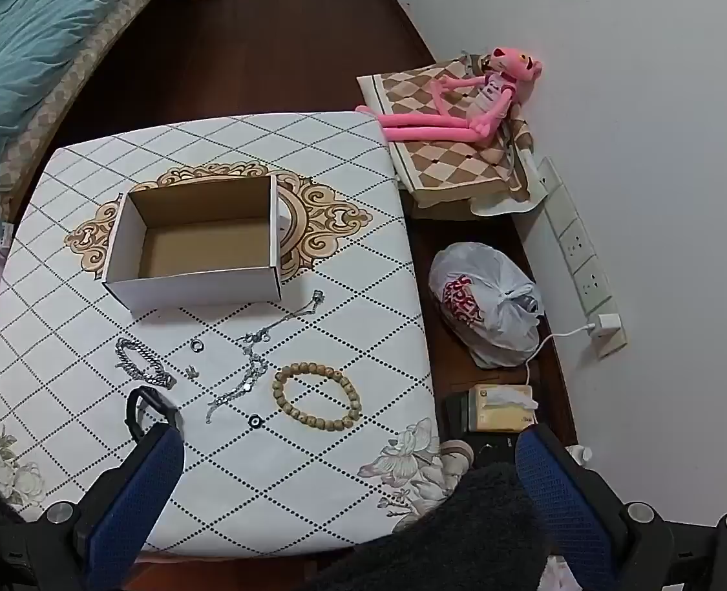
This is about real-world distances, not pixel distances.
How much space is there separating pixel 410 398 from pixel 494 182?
62.4 centimetres

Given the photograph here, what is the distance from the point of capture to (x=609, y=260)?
24.90 inches

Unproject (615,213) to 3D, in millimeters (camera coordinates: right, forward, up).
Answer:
(449, 598, 149)

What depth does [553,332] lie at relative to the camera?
829mm

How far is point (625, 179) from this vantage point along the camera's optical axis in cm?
55.8

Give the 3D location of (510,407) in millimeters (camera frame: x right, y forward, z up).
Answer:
(295, 739, -220)

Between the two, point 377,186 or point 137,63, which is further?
point 137,63

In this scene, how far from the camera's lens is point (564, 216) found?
2.468ft

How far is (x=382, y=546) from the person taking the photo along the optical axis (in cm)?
31.0

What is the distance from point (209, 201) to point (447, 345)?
2.026ft

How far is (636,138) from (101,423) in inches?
33.34

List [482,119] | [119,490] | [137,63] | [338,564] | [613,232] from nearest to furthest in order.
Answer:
[119,490] → [338,564] → [613,232] → [482,119] → [137,63]

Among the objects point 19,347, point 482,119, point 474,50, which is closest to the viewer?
point 19,347

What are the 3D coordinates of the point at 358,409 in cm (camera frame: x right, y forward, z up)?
(-0.5, 37.1, -10.9)

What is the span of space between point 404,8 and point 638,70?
59.89 inches

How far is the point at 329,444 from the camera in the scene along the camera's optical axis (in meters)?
0.357

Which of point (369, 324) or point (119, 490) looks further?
point (369, 324)

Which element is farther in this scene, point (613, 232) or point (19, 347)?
point (613, 232)

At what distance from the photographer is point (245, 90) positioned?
1284 mm

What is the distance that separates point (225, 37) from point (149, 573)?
200.7cm

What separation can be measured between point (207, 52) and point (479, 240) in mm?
1416

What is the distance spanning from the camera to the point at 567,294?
2.514 feet

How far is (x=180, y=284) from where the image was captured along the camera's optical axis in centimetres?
36.2
